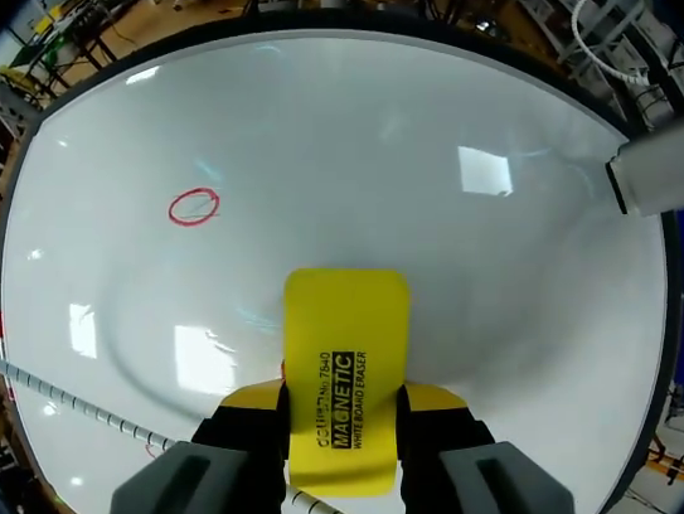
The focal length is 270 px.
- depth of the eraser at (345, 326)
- 93 millimetres.
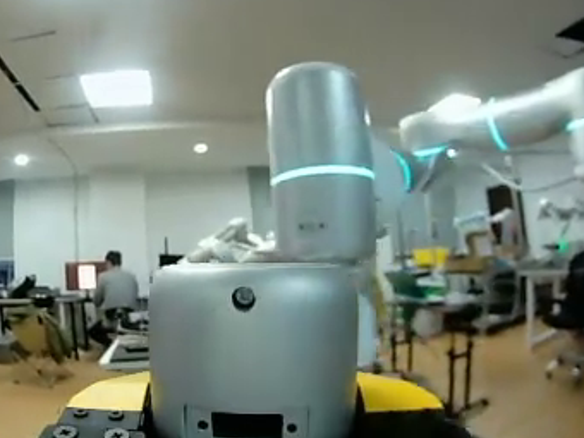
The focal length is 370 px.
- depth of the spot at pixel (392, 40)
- 2519 millimetres.
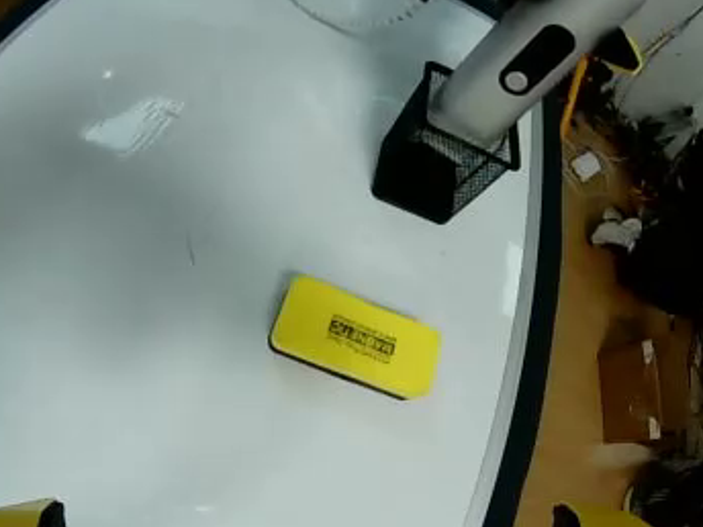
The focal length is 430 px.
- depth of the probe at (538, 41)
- 200 millimetres.
